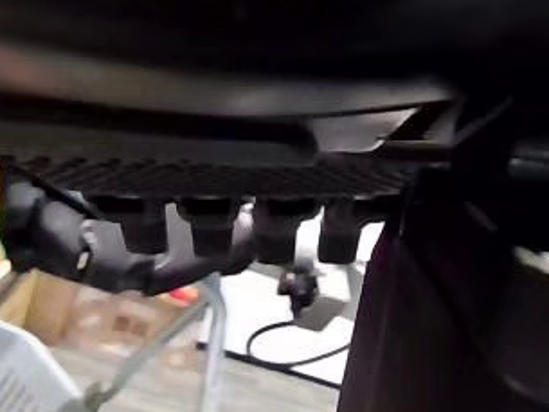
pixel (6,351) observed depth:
335 mm
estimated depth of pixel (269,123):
64 mm
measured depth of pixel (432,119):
65 mm
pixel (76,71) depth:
54 mm
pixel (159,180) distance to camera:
78 mm
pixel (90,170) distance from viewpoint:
75 mm
